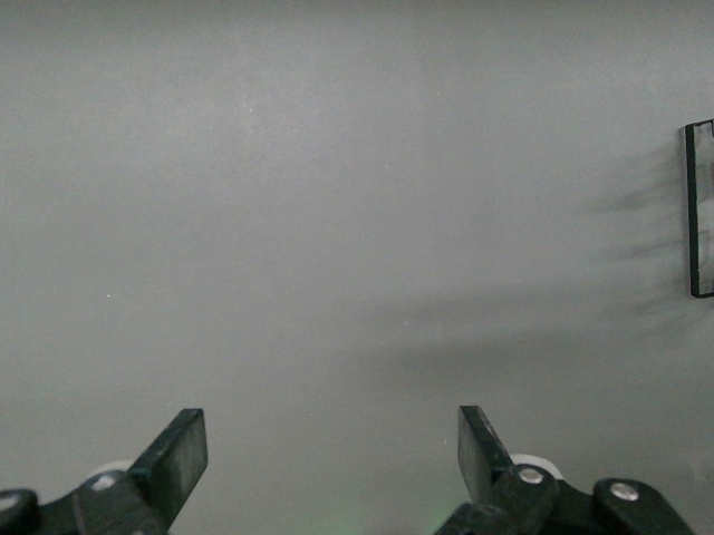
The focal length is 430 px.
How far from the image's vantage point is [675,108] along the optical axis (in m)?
0.531

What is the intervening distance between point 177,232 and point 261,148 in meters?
0.152

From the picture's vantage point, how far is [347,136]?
532mm

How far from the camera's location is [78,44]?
0.510 m

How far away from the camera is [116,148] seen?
53.1 centimetres

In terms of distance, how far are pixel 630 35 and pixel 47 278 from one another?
0.792 m

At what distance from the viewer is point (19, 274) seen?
55.9cm

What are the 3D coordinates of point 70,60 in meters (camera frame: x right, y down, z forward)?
(-0.347, -0.254, 0.513)

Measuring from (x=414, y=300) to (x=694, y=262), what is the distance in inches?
14.59

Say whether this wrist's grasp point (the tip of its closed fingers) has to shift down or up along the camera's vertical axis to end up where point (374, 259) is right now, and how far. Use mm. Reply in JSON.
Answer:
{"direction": "up", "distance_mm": 79}

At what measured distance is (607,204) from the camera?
0.551 meters

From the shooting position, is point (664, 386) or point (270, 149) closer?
point (270, 149)

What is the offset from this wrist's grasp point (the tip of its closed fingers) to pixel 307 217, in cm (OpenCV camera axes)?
(-5.7, -13.1, 38.5)

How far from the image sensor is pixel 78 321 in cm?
57.1

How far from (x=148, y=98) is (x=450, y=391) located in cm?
54.0

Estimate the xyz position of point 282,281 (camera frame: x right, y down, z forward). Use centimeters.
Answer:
(-10.1, 1.2, 56.4)

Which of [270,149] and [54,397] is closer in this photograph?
[270,149]

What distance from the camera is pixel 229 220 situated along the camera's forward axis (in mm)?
549

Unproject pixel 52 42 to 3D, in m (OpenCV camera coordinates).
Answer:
(-0.365, -0.272, 0.509)

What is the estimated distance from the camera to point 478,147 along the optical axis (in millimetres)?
536

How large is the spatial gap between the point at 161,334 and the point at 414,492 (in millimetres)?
419

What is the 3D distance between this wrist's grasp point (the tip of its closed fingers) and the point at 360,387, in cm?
43.8

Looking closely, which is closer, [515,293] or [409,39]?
[409,39]

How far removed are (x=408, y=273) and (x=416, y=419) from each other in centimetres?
20.7

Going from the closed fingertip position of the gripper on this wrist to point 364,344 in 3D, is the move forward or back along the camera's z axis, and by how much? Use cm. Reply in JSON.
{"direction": "forward", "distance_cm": 41.6}
